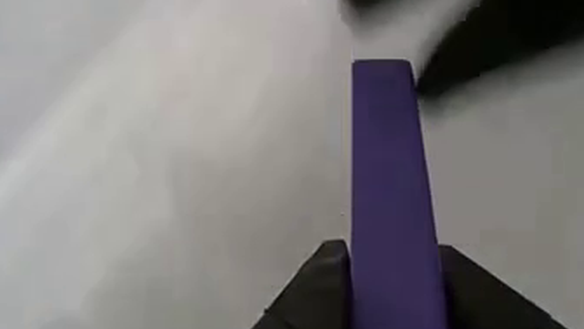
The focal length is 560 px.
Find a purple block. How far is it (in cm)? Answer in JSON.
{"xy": [400, 321], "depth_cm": 7.9}
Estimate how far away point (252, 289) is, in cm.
26.5
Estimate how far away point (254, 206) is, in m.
0.273
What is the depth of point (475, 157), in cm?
31.9
